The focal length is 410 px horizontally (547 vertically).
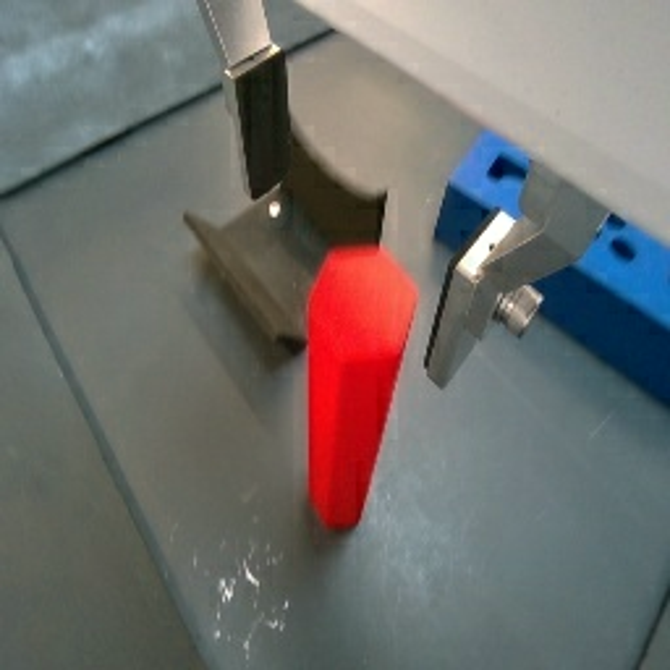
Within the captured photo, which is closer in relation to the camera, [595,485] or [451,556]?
[451,556]

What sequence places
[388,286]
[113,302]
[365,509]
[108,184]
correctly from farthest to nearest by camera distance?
[108,184]
[113,302]
[365,509]
[388,286]

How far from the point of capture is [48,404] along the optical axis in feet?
0.87

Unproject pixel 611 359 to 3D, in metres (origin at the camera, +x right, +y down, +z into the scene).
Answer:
(0.224, 0.015, 0.319)

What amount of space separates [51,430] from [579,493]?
34.7 centimetres

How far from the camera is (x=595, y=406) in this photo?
30.5cm

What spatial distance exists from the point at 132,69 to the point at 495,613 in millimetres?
487

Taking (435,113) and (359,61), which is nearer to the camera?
(435,113)

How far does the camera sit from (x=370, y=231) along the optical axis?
1.034ft

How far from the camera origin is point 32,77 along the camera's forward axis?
385 mm

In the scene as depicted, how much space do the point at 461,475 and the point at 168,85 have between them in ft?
1.36

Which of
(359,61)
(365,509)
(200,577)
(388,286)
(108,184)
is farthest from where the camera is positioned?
(359,61)

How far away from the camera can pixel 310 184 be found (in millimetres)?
351

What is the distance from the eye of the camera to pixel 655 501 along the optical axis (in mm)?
275

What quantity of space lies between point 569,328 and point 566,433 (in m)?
0.07

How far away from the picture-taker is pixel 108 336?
31.7cm

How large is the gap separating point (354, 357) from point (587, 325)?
265 mm

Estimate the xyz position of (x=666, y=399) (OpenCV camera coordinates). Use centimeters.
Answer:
(25.6, 3.7, 30.6)

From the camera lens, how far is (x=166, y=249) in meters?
0.36

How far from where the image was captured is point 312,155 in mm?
333

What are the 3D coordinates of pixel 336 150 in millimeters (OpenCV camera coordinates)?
(9, -145, 428)

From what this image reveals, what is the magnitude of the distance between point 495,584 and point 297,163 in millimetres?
281

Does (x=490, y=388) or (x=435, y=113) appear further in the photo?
(x=435, y=113)
